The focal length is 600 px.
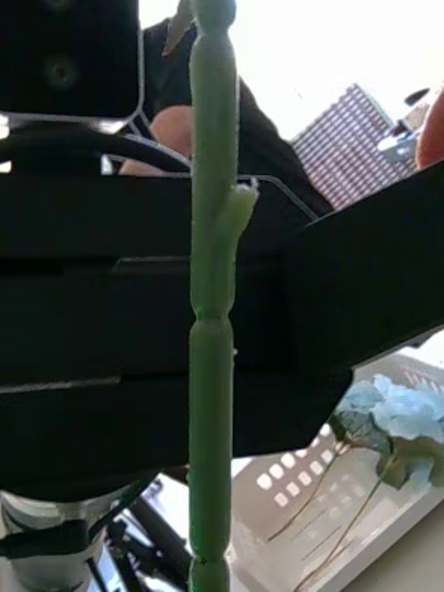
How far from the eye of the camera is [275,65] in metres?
4.35

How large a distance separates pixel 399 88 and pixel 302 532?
366.0 cm

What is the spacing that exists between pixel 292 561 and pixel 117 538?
1.496ft

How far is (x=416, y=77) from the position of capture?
3.72 meters

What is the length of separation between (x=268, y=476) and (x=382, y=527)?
266 millimetres

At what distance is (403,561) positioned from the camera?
0.66 meters

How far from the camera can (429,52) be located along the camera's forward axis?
3.44 metres

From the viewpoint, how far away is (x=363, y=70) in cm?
410.6

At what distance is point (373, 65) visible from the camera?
3.98 meters

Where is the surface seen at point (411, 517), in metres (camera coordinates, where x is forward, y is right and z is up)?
(0.671, 0.221, -0.257)

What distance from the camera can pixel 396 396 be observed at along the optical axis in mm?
704

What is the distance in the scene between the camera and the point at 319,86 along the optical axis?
171.88 inches

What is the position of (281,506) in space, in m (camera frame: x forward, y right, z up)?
(0.902, 0.093, -0.330)

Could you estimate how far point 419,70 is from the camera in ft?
11.96

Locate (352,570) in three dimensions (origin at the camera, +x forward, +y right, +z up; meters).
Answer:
(0.666, 0.153, -0.320)
